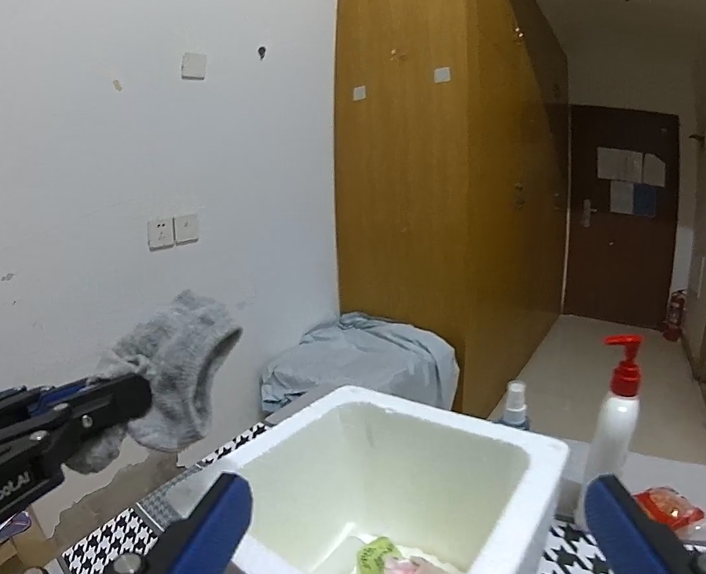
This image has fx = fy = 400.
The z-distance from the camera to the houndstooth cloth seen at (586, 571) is 24.5 cm.
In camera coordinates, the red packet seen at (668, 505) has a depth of 26.9 cm.
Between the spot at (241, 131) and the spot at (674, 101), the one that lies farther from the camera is the spot at (674, 101).
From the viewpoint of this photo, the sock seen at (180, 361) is 17.1 cm away.
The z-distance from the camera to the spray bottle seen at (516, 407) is 36.2 cm.
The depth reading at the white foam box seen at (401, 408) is 27.6 cm.
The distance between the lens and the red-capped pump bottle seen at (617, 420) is 27.3 cm.
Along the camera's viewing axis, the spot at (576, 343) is 280.6 cm out.
